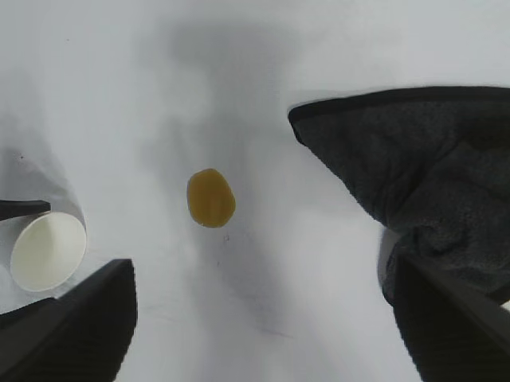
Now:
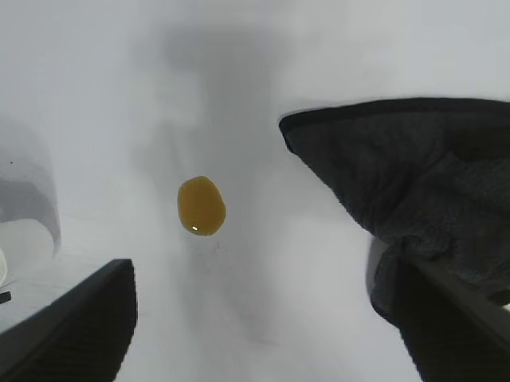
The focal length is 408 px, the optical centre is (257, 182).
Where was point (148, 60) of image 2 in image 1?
[155, 52]
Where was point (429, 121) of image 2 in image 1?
[442, 109]
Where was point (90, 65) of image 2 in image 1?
[97, 58]
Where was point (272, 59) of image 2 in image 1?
[280, 49]
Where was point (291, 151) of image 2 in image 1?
[300, 143]
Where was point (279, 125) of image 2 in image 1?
[288, 117]
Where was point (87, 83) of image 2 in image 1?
[94, 76]
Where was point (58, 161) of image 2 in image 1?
[67, 155]
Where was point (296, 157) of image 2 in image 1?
[306, 148]
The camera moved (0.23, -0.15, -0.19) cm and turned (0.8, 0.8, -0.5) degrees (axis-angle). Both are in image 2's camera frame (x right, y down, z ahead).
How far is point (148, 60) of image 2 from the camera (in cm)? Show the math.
In image 1: (155, 52)
Lens distortion: small
With the camera's turn undone = (155, 52) rotated by (-0.8, -0.8, 0.5) degrees = (150, 57)
Disparity in y = 57 - 60 = -3 px, too small to triangulate
Estimated depth ≈ 31.2 cm
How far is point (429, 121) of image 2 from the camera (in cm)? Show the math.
In image 1: (442, 109)
Lens distortion: small
With the camera's turn undone = (442, 109) rotated by (-0.8, -0.8, 0.5) degrees = (435, 117)
Disparity in x = 435 - 429 = 6 px, too small to triangulate
Estimated depth ≈ 23.7 cm
